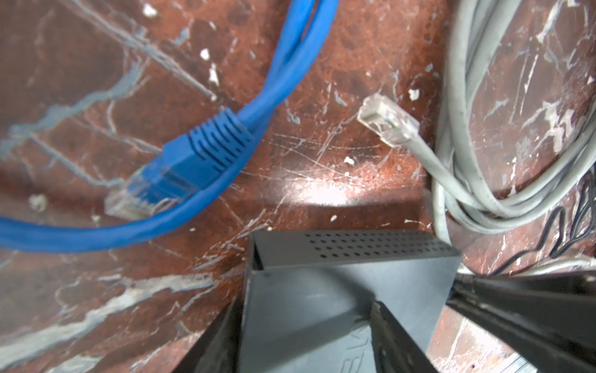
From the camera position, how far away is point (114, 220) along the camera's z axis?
74 mm

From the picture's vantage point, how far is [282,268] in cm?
7.4

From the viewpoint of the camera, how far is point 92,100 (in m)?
0.064

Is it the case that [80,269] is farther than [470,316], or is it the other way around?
[470,316]

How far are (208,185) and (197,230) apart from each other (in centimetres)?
2.2

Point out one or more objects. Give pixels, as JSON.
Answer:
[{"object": "switch", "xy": [351, 250]}]

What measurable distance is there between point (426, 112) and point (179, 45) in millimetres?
106

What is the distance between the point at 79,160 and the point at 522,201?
23.9cm

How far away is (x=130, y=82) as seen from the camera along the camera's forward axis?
0.065 m

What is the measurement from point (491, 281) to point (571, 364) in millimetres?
39

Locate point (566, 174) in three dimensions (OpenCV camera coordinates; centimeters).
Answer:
(20.8, -0.9, 16.8)

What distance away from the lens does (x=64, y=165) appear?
0.215 feet

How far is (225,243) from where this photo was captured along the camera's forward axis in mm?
90

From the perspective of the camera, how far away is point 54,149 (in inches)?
2.51

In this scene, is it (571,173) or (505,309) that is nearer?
(505,309)

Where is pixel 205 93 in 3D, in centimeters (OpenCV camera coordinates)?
(-2.9, -2.8, 7.3)

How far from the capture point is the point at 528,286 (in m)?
0.122
